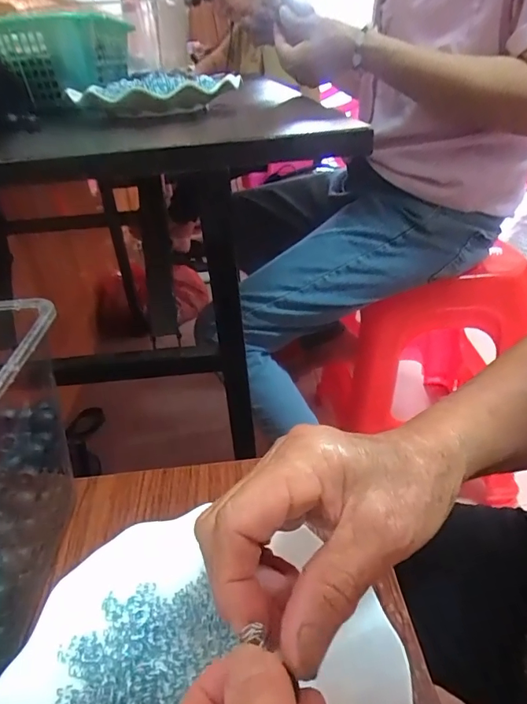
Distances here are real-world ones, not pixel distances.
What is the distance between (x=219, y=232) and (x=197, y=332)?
32.9 centimetres

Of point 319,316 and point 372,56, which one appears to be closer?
point 372,56

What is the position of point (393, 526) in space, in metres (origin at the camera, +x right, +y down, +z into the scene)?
(0.049, 0.066, 0.173)

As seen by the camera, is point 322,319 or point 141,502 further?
point 322,319

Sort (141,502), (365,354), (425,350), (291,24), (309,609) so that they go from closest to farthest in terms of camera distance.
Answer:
(309,609)
(141,502)
(291,24)
(365,354)
(425,350)

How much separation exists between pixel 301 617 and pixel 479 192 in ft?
2.041

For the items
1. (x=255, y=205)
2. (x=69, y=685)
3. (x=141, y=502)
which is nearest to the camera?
(x=69, y=685)

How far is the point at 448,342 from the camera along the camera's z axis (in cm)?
110.8

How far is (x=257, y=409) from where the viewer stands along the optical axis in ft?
2.553

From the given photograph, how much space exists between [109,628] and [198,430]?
3.136 ft

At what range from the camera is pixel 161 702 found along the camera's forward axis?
216 mm

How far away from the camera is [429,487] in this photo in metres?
0.188

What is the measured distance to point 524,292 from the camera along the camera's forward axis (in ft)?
2.383

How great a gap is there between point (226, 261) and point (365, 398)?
50.6 cm

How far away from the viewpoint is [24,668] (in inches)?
8.69

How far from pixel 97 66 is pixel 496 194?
58.3 cm

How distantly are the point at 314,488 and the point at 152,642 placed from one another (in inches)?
5.59

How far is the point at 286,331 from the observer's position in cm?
74.8

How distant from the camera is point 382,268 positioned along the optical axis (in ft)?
2.203

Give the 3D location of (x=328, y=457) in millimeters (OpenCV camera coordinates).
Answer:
(25, 41, 176)

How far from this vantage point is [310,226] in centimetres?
105.9

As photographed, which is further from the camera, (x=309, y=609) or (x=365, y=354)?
(x=365, y=354)

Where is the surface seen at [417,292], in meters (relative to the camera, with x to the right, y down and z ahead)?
(0.238, -0.092, 0.711)
